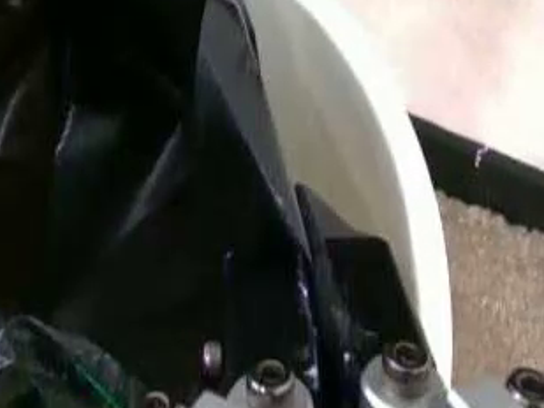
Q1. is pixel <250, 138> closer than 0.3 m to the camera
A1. Yep.

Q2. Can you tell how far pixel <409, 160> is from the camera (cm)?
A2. It's about 20.0 cm away.

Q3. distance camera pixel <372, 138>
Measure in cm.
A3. About 21.1 cm from the camera.

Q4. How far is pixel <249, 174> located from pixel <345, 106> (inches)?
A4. roughly 4.3 in

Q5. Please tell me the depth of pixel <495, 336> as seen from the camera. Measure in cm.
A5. Around 47.6 cm.

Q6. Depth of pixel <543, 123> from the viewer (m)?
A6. It's 0.454 m away.

